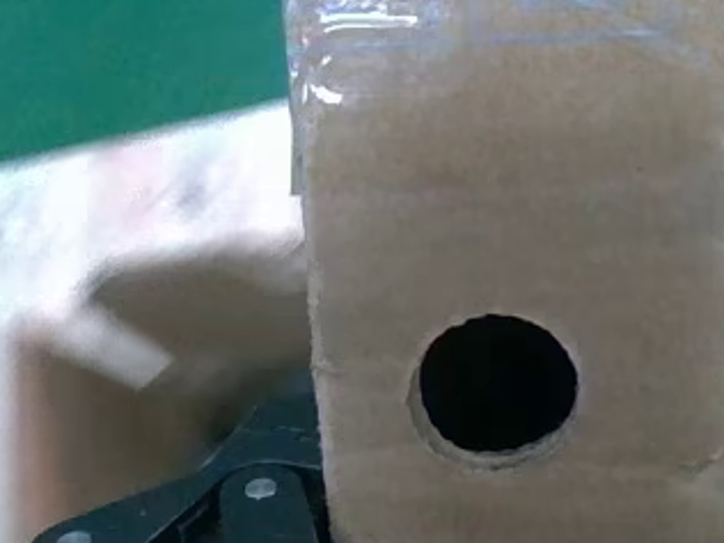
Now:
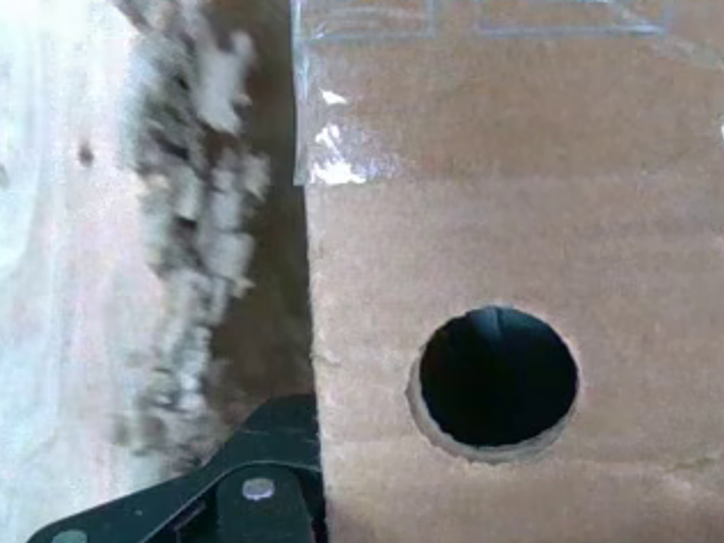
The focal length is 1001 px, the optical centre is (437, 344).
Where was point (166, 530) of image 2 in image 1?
on the gripper
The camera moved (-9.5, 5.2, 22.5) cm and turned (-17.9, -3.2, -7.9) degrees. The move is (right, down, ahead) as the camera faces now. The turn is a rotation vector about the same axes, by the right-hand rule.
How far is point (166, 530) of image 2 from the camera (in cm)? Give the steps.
Same point in image 1: it moves with the camera, so can't triangulate
Estimated depth ≈ 12.0 cm
